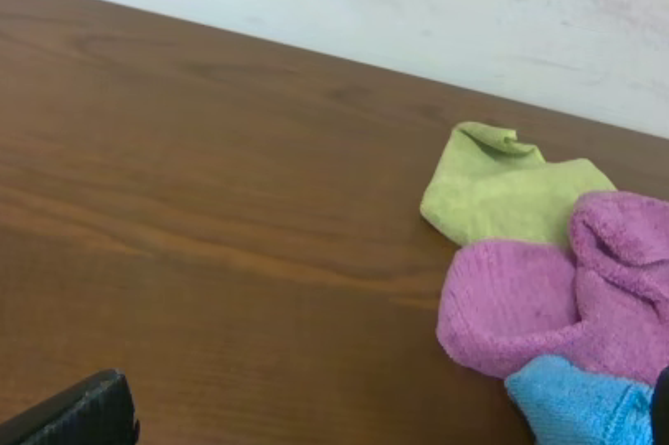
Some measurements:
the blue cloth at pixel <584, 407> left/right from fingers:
right: 8.5 cm
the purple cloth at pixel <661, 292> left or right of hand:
right
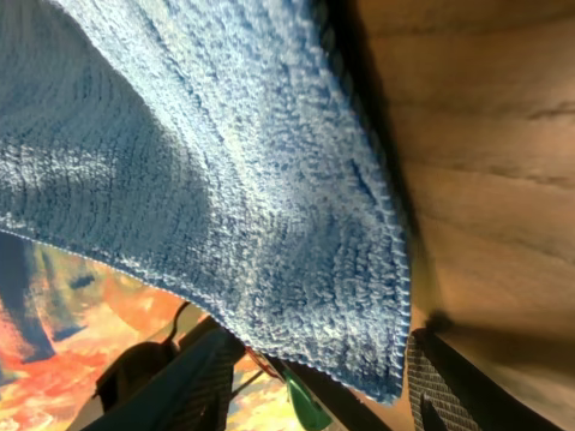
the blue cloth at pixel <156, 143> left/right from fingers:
left: 5.3 cm
